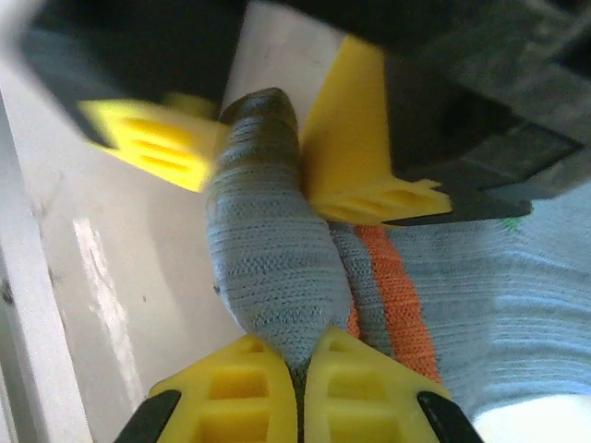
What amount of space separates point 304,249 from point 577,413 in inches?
4.24

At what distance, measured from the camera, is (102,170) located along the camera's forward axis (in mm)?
115

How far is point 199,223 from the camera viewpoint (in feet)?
0.368

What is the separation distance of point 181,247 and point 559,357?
12.6 centimetres

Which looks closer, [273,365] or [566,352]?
[273,365]

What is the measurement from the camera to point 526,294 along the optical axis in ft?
0.390

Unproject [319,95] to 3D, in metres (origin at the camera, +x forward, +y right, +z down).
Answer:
(0.102, 0.007, -0.035)

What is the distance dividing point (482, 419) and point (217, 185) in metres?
0.106

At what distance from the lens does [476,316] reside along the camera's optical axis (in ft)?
0.375

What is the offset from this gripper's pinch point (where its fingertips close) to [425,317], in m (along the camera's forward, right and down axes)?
(0.014, 0.038, -0.005)

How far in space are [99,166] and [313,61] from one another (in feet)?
0.266

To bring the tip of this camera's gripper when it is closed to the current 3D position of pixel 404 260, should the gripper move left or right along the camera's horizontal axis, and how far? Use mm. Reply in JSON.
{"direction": "right", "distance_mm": 33}

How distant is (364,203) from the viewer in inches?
2.98

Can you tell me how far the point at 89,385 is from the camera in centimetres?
9.9

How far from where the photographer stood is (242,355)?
7.6 centimetres

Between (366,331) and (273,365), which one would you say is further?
(366,331)

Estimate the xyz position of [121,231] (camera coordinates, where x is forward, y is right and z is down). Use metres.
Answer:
(0.110, -0.053, 0.003)

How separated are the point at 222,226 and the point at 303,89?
0.067 m

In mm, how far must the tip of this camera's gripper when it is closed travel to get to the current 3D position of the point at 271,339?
21

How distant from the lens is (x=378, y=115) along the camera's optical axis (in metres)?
0.070

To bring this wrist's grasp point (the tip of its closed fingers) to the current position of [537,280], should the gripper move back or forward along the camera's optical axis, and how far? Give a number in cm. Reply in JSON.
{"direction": "forward", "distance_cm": 2.6}

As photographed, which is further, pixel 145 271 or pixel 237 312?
pixel 145 271

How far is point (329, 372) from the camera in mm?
71

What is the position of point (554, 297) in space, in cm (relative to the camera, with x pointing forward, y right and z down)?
(12.0, 8.7, 2.6)

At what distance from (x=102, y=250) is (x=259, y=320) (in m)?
0.060
